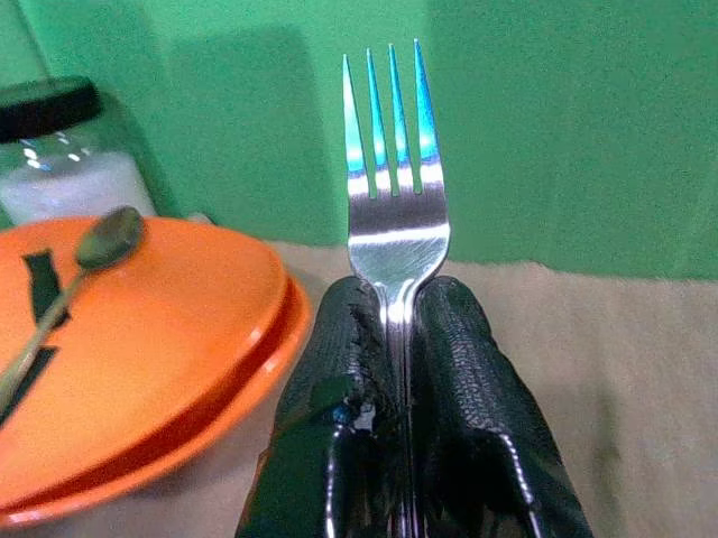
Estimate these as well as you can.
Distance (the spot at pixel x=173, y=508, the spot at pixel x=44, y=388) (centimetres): 8.0
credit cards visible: no
